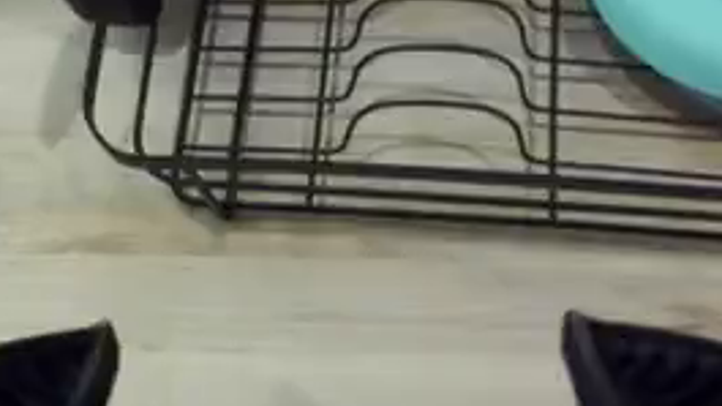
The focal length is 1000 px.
- Would you say the spot at pixel (701, 181) lies more than 300 mm from where the camera is?
Options: Yes | No
- Yes
- Looking at this photo, what's the depth of the black rack seen at (587, 126)?
Options: 938 mm | 3479 mm | 1806 mm | 487 mm
- 487 mm
- Camera distance of the spot at pixel (271, 243)?
Options: 468 mm | 780 mm
- 468 mm
- Find the distance between the spot at pixel (410, 167) and the camera.
Options: 444 mm | 1590 mm | 235 mm | 840 mm
- 444 mm
- Report the depth value at the spot at pixel (167, 265).
Options: 466 mm | 268 mm
- 466 mm
- camera to the spot at pixel (469, 91) distance pls
Options: 496 mm | 984 mm
- 496 mm
